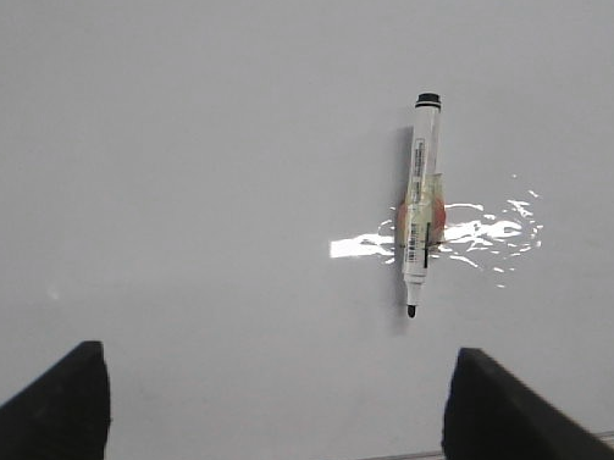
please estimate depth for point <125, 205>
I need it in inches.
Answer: around 15.3 inches
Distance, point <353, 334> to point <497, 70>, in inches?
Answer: around 7.7 inches
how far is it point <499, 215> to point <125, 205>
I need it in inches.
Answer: around 9.5 inches
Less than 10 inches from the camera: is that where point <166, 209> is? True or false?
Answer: false
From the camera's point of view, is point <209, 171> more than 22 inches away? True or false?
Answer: false
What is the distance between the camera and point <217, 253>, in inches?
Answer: around 15.2 inches
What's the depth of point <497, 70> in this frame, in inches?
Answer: around 15.7 inches
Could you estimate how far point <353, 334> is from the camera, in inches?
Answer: around 15.2 inches
